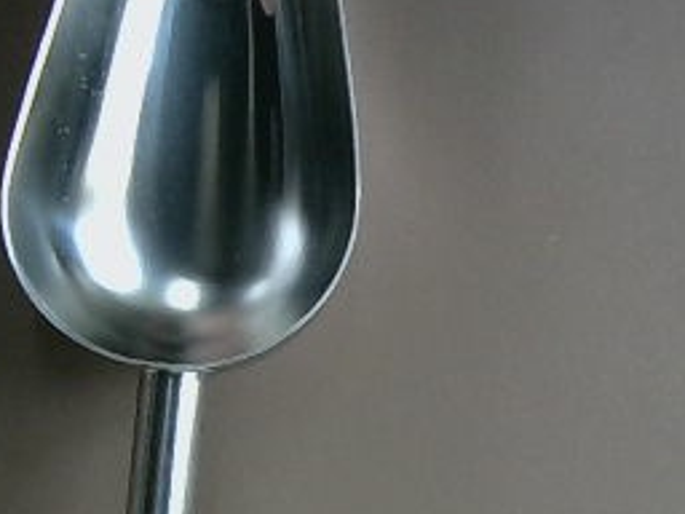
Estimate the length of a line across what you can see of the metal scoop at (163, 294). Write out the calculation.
Real size ≈ 8.0 cm
Edges: (9, 252), (296, 330)
Size in the image = √((296 - 9)² + (330 - 252)²) = 297 px
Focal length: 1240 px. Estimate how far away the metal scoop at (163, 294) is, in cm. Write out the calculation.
Distance from the camera = focal length · real size / size in the image = 1240 · 8.0 / 297 = 33.4 cm
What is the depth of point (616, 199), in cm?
39.4
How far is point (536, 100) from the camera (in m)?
0.389
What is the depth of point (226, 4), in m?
0.367
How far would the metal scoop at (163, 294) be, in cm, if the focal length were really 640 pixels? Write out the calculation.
Distance from the camera = focal length · real size / size in the image = 640 · 8.0 / 297 = 17.2 cm
